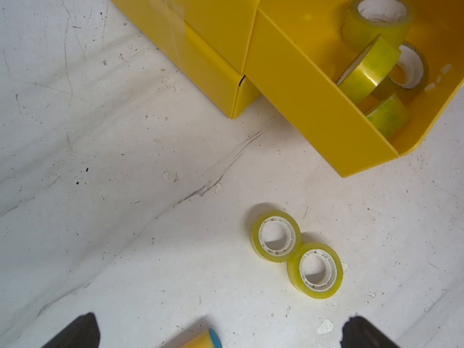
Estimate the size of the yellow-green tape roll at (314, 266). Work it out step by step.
True size: about 4.8 cm
Opposite edges: (300, 291), (333, 250)
Size in the image = sqrt((333 - 300)^2 + (291 - 250)^2) = 53 px
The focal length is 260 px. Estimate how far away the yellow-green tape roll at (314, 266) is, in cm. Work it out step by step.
Depth = focal length * true size / size in the image = 260 * 4.8 / 53 = 23.5 cm
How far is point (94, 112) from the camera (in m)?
0.274
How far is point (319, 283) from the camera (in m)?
0.250
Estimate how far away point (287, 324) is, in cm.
24.3
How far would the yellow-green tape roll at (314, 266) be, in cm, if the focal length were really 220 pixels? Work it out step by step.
Depth = focal length * true size / size in the image = 220 * 4.8 / 53 = 19.9 cm
